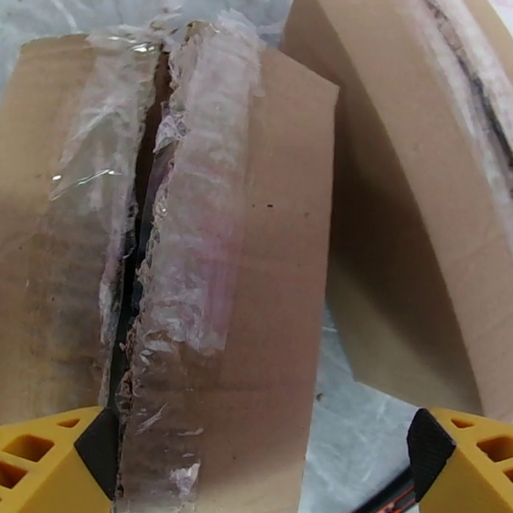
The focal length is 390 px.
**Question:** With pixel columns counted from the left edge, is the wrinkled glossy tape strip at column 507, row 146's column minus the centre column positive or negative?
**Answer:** Positive.

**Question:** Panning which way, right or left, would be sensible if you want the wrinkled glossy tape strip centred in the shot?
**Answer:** Right.

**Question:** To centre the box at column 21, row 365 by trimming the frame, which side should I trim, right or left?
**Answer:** Right.

